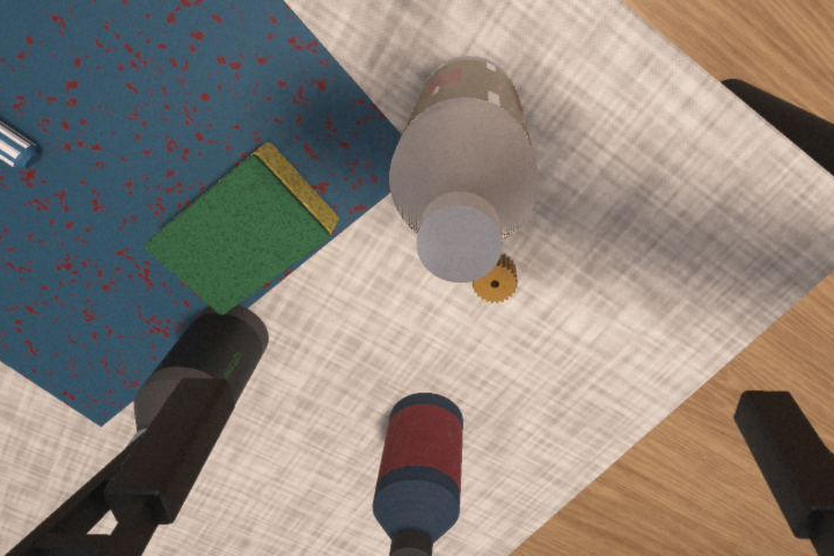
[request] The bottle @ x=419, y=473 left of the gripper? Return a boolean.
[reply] true
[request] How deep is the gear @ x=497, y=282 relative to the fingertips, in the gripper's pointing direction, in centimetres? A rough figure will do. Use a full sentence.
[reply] In the gripper's forward direction, the gap from the tips to the gear @ x=497, y=282 measures 27 cm.
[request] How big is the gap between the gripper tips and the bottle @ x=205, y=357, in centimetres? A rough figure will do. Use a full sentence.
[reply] From the end effector fingertips to the bottle @ x=205, y=357 it is 33 cm.
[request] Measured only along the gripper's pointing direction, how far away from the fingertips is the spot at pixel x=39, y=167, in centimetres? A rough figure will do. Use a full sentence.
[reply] Measured along the approach axis, the fingertips are short of the spot at pixel x=39, y=167 by 28 cm.
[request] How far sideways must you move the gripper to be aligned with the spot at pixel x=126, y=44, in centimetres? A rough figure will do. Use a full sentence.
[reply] The lateral move that lines the hand up with the spot at pixel x=126, y=44 is 22 cm to the left.
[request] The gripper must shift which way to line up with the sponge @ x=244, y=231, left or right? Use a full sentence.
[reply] For alignment with the sponge @ x=244, y=231, the direction of travel is left.
